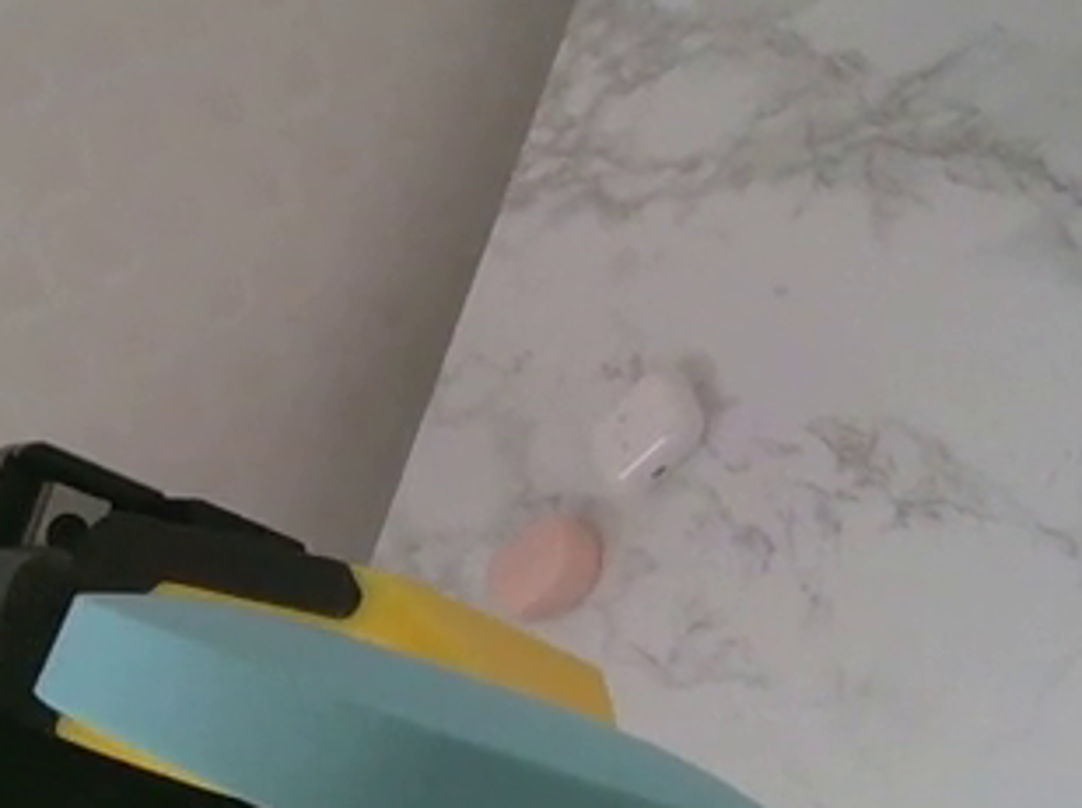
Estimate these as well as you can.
With the gripper camera view in mind, would the whitish earbud at (653, 435) be wider than 30 millimeters? Yes or no?
yes

Direction in the image for moving the whitish earbud at (653, 435) to the pinkish earbud at (541, 561)? Answer up or down.
down

Benchmarked against the lid, is the whitish earbud at (653, 435) farther or closer from the viewer's standpoint?
farther

The lid is where the pinkish earbud at (541, 561) needs to go. Does it have to move closer to the camera or farther from the camera?
closer

